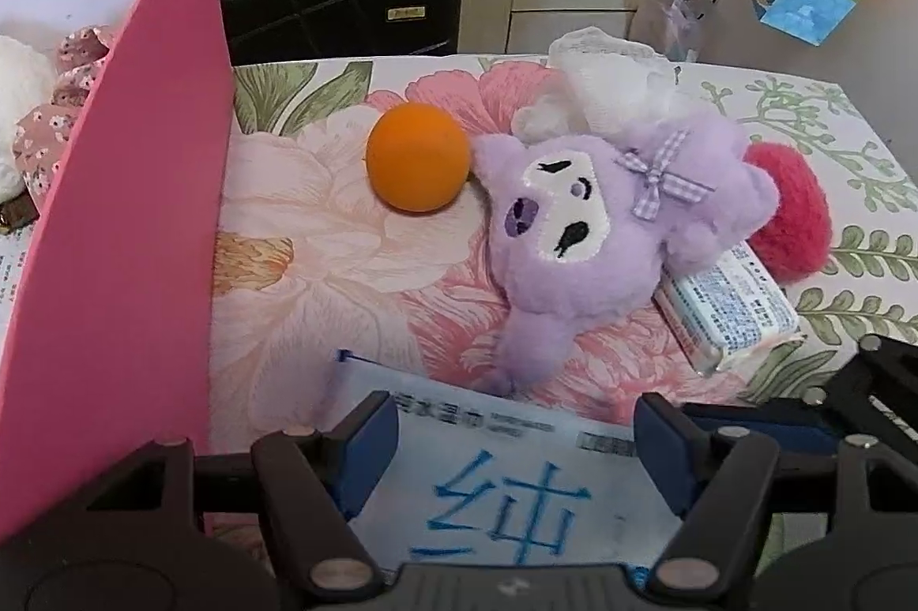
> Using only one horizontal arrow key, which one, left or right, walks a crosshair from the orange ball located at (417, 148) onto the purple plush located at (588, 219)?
Right
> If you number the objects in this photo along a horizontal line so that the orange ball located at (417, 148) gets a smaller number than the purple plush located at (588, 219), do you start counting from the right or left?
Left
